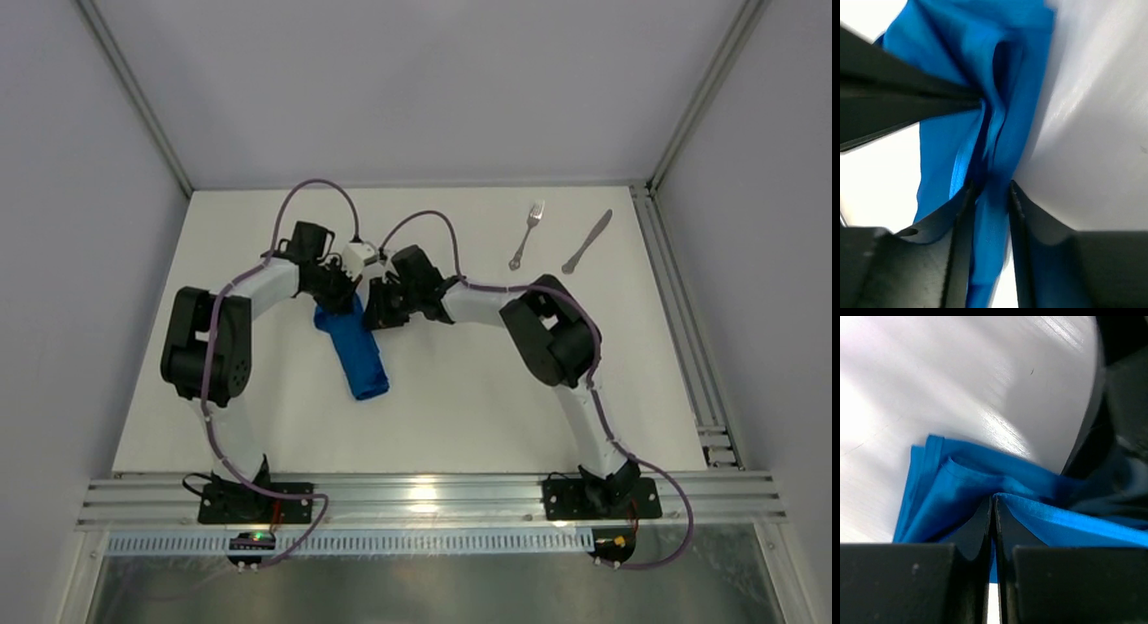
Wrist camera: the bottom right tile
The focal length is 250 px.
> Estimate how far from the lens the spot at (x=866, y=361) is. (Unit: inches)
approx. 5.6 inches
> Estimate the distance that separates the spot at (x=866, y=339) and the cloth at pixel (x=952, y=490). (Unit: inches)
approx. 3.8 inches
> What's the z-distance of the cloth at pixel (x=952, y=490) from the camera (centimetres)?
approx. 15.1 centimetres
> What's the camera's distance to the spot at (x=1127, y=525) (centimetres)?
approx. 16.5 centimetres
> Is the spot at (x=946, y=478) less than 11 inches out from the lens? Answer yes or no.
yes
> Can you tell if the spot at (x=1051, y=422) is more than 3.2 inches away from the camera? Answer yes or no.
yes
